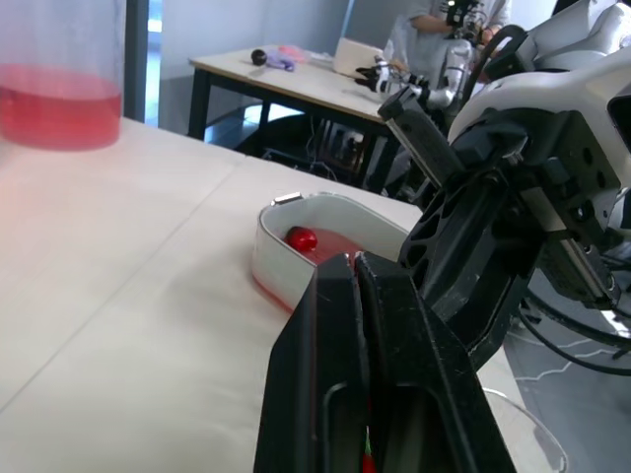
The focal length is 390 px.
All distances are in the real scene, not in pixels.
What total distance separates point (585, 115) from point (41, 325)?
356 millimetres

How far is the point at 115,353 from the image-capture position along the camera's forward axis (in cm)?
28.9

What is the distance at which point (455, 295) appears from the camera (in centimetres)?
11.3

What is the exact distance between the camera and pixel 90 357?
0.28m

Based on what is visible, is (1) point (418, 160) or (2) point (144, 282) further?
(2) point (144, 282)

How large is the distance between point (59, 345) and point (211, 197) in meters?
0.28

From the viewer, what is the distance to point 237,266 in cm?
41.1

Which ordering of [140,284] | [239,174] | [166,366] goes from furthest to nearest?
1. [239,174]
2. [140,284]
3. [166,366]

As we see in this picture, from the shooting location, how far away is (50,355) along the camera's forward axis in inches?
10.79

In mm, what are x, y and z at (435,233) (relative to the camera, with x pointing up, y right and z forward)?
(1, 38, 125)

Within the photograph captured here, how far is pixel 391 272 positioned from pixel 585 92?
0.10 metres

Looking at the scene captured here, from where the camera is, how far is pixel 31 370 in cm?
26.1

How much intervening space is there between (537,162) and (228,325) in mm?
285

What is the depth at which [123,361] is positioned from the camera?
0.936ft

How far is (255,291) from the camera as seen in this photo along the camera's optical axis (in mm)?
386

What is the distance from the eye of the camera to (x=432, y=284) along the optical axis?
10.8 cm

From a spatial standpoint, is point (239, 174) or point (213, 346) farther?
point (239, 174)

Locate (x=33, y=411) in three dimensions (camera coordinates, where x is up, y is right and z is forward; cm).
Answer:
(-10.8, -17.6, 23.9)

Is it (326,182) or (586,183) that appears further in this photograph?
(326,182)

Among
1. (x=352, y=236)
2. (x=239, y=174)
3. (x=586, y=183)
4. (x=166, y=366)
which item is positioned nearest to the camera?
(x=586, y=183)

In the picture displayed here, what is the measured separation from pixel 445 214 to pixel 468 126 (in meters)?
0.04

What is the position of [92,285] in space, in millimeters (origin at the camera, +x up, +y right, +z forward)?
(-42, -198, 340)

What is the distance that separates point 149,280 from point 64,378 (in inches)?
4.60
